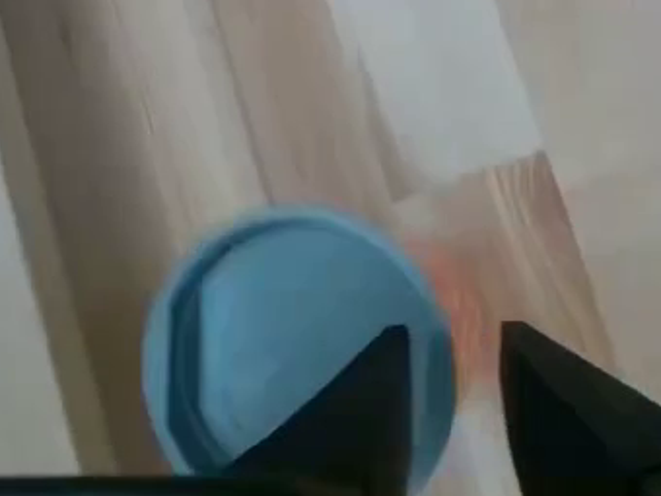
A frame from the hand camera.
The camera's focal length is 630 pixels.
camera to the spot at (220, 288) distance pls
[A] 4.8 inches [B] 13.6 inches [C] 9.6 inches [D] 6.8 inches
A
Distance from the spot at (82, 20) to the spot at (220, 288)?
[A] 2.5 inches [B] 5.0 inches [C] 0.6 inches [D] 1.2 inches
B
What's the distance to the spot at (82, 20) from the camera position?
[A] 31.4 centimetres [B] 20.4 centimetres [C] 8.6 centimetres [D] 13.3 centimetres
B
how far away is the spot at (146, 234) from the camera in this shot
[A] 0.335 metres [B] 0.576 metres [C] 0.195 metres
C
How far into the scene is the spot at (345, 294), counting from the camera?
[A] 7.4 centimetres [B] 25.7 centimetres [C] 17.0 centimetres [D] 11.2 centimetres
D
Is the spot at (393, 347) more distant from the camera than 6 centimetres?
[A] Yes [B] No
A
